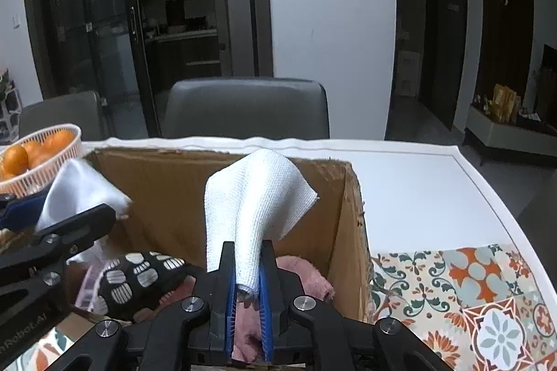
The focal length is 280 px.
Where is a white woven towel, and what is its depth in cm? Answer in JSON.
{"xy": [257, 197], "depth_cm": 13.0}
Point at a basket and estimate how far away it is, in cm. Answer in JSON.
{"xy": [32, 180], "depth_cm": 38.7}
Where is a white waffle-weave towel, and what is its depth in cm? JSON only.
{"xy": [77, 188], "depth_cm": 15.4}
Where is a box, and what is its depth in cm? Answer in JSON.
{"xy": [163, 182], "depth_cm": 23.4}
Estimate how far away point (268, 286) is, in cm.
8.7
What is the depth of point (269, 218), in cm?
12.6
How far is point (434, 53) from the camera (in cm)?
236.3
